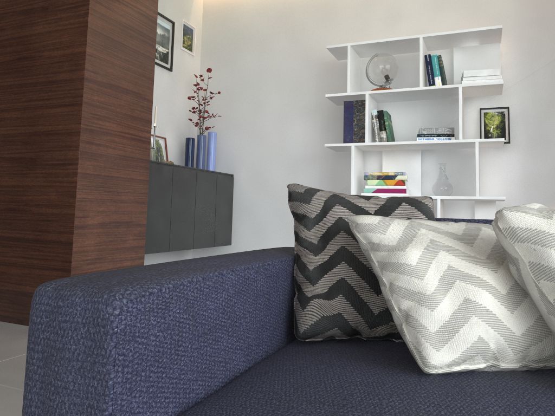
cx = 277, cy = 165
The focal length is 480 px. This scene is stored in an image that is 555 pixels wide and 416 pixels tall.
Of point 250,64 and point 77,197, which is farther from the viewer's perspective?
point 250,64

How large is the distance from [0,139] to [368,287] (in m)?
2.37

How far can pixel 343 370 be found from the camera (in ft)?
2.93

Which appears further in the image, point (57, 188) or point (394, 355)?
point (57, 188)

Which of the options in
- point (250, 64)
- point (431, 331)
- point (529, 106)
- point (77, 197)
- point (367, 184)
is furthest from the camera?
point (250, 64)

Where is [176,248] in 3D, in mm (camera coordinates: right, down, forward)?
(-678, 561, 3230)

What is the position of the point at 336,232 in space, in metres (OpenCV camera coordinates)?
(0.15, 0.17, 1.20)

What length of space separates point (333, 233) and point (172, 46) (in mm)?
3056

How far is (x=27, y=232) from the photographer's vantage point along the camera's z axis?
2.51 metres

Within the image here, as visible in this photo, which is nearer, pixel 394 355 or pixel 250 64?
pixel 394 355

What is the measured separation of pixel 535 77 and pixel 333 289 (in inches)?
107

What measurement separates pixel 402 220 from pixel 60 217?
191 centimetres

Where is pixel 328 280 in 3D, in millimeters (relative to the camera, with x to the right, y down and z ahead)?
(120, 275, 1138)

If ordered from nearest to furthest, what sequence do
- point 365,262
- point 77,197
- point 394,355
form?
point 394,355, point 365,262, point 77,197

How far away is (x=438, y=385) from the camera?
0.81m

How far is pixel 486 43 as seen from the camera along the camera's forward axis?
327cm

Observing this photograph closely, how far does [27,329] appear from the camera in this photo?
238cm

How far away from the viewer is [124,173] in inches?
107

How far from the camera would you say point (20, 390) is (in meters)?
1.59

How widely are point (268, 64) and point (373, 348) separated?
10.4 ft

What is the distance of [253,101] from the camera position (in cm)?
400

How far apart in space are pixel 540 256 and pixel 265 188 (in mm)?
3024

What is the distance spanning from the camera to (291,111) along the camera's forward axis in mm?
3853
